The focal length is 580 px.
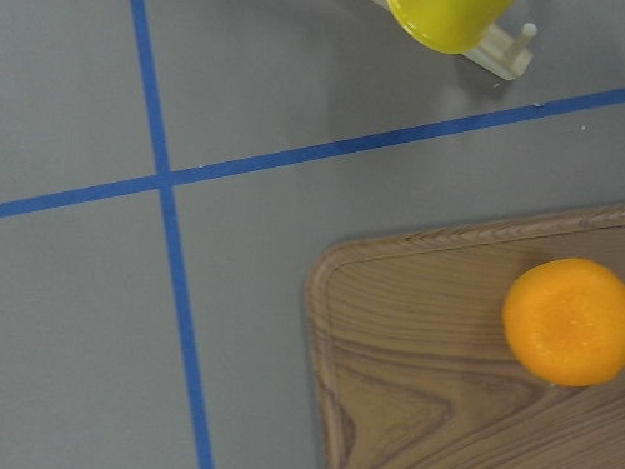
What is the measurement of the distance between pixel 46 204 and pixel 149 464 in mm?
187

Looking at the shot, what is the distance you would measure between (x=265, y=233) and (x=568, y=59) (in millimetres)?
242

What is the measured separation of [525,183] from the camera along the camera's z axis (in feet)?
1.281

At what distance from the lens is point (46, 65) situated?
1.329 ft

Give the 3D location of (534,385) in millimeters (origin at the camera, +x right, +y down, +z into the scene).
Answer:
(142, 97, 371)

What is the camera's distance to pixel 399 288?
1.234 ft

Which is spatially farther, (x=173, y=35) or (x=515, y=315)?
(x=173, y=35)

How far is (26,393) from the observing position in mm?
395

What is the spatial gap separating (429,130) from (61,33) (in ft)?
0.866

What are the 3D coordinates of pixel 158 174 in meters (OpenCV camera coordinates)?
(-0.105, -0.041, 0.399)

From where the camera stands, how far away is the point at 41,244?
1.310 ft

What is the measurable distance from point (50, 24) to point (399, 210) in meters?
0.275

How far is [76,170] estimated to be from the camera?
401 mm

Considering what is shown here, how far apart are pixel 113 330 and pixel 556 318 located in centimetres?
28.1

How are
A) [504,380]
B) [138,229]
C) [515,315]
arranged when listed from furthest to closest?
[138,229] → [504,380] → [515,315]

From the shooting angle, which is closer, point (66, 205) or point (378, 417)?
point (378, 417)

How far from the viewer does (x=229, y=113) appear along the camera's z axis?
1.310 ft

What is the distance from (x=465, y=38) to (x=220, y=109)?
0.172 m

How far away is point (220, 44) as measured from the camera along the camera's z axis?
15.78 inches

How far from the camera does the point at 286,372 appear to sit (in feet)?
1.267

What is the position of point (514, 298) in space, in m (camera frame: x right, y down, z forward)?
(0.120, 0.038, 0.343)

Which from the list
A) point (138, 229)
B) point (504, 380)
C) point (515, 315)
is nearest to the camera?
point (515, 315)

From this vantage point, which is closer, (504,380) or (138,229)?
(504,380)
